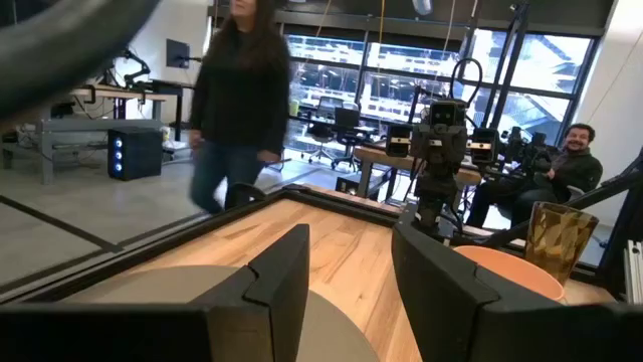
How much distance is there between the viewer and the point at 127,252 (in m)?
0.464

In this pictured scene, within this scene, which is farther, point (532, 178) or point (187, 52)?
point (187, 52)

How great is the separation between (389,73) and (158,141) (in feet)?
9.937

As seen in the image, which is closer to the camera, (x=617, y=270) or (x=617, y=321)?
(x=617, y=321)

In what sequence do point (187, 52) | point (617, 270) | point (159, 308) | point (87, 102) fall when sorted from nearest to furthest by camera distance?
point (159, 308), point (617, 270), point (87, 102), point (187, 52)

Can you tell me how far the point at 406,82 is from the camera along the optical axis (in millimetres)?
4380

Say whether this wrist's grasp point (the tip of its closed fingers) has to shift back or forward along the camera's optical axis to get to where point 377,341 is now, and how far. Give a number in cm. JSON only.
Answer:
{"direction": "forward", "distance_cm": 28.6}

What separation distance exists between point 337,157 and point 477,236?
4.192 m

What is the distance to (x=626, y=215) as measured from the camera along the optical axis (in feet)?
2.041

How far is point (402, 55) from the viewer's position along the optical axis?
436.7cm

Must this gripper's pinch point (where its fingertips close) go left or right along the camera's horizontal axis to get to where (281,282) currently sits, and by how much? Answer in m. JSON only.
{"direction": "left", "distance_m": 0.019}

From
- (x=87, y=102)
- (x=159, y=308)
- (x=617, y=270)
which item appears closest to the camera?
(x=159, y=308)

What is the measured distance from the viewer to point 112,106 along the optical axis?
3.529 metres

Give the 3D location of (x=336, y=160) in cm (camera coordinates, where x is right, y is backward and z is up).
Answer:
(18.8, -495.9, 36.5)

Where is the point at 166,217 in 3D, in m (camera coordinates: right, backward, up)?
(-1.263, -2.603, -0.267)

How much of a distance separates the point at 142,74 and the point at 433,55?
3.613m

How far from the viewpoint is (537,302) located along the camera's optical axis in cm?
5.9

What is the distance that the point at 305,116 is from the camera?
4899 millimetres

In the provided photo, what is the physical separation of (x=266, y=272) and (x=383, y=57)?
478.1cm

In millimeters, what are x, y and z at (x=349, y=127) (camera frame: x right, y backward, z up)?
(358, -4584, 804)

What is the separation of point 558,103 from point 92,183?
203.97 inches

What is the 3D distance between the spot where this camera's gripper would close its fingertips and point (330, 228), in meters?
0.621

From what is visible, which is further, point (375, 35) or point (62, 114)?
point (375, 35)

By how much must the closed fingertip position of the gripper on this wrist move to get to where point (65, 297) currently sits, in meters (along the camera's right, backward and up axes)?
(-0.311, -0.266, -0.112)

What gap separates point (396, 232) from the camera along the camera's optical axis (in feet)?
0.336

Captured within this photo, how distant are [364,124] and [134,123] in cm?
280.0

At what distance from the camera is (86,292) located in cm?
39.1
